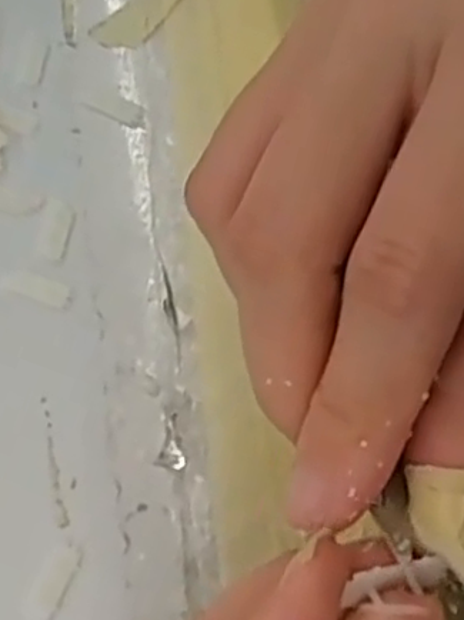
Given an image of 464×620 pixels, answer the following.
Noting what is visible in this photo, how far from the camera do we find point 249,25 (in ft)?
0.906

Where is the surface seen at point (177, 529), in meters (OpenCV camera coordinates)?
(-0.014, 0.054, 0.229)

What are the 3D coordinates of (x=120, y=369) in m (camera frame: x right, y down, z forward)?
(-0.030, 0.016, 0.243)

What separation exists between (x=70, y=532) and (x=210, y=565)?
3.6 centimetres

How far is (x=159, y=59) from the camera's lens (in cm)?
27.5

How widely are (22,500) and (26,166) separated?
0.316ft

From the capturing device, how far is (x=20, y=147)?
0.863 feet

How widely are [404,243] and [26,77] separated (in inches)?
7.08

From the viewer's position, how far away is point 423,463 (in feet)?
0.464

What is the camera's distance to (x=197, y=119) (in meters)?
0.267

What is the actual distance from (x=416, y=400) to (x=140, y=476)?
4.52 inches

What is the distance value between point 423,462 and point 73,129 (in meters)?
0.166

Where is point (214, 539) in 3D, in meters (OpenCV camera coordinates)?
(-0.005, 0.056, 0.225)

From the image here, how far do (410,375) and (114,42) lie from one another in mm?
183

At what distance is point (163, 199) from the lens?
10.21 inches

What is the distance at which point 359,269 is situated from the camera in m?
0.130

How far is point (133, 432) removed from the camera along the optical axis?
237 millimetres

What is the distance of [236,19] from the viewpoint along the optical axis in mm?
277
